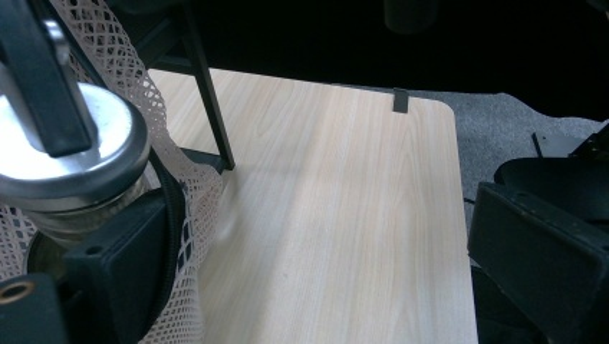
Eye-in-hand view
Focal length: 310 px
the shiny metal lid at (107, 135) vs point (425, 241), which is further away point (425, 241)
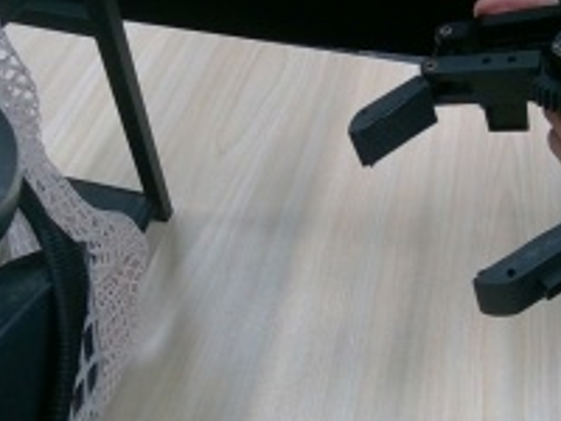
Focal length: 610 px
point (248, 416) vs point (155, 43), which is further away point (155, 43)
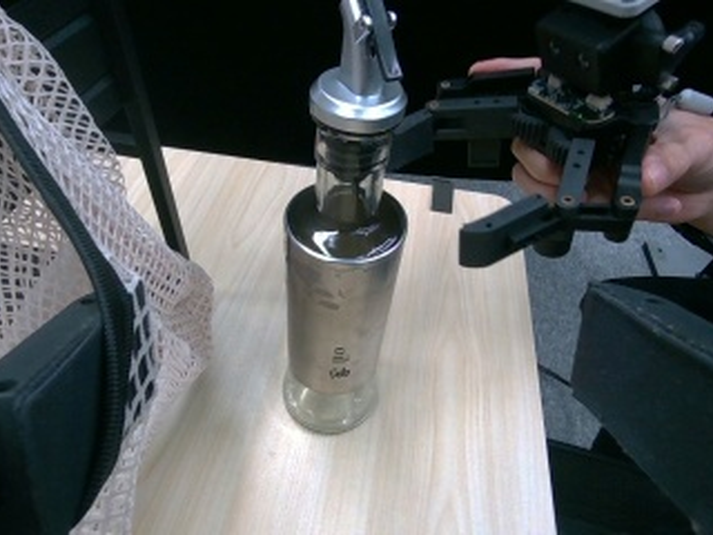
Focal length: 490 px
point (362, 174) vs point (589, 386), which is further away point (362, 174)
